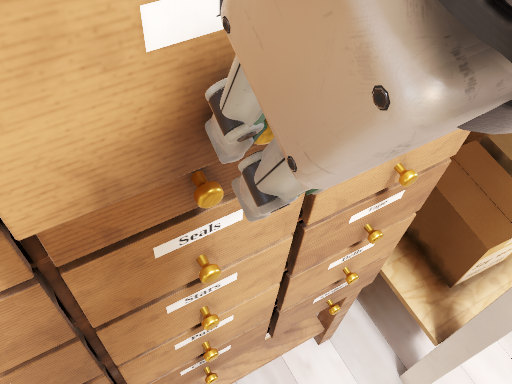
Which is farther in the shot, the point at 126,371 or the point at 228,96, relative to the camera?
the point at 126,371

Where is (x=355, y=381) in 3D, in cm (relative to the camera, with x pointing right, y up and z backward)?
(26.4, -50.3, -129.9)

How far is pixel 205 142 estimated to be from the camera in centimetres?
24.7

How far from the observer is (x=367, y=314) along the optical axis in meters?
1.41

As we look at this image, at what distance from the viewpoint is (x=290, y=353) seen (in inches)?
52.29

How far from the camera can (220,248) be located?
1.636ft

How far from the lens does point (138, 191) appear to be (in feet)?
0.82

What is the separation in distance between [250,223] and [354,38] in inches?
16.38

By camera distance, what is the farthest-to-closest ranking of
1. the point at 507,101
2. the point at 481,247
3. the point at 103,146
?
the point at 481,247 > the point at 103,146 > the point at 507,101

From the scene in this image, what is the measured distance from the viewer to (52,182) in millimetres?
212

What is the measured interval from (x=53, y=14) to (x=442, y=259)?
1.13m

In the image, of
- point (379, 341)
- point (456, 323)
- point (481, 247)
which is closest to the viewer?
point (481, 247)

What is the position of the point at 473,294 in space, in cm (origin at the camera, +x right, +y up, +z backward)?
(51.5, -24.3, -115.8)

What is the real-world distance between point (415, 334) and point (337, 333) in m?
0.22

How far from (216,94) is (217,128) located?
0.02 metres

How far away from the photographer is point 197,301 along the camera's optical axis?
578 mm

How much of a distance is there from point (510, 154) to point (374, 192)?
2.336ft

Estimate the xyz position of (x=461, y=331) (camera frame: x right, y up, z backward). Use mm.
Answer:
(414, -281, -985)

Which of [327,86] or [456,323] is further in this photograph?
[456,323]

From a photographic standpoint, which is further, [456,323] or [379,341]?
[379,341]

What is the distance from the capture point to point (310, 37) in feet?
0.29

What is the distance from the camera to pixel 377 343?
4.465 ft
